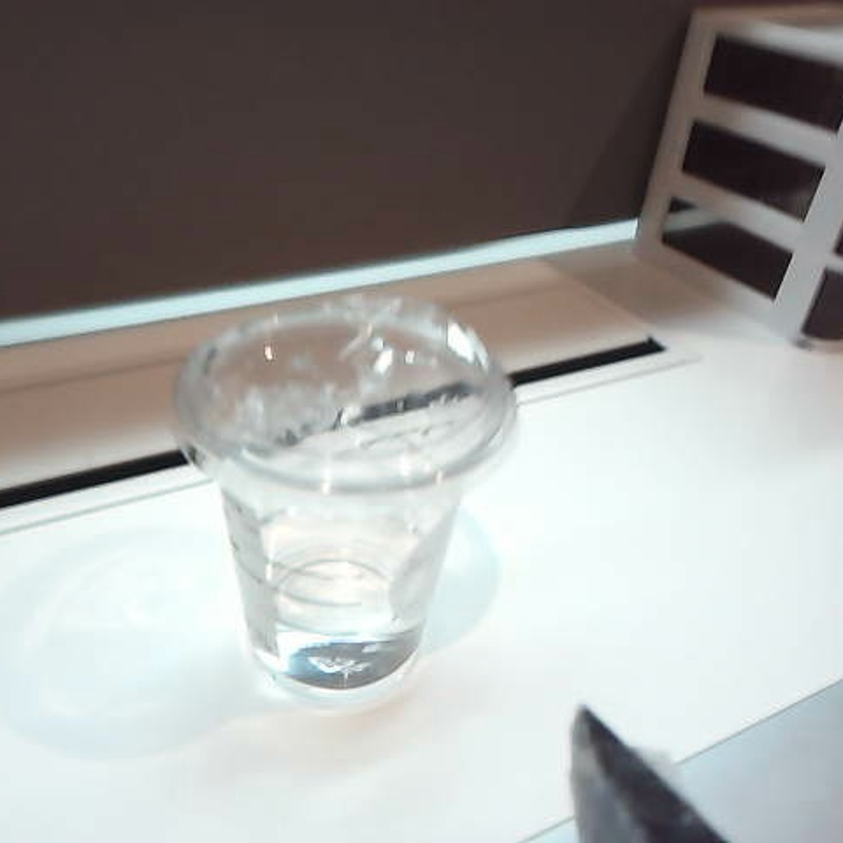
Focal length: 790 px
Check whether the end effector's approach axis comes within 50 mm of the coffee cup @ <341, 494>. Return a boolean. true
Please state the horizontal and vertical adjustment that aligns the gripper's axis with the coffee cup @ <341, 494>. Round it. right: 1 cm, down: 3 cm
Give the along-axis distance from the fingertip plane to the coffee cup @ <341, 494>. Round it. 10 cm
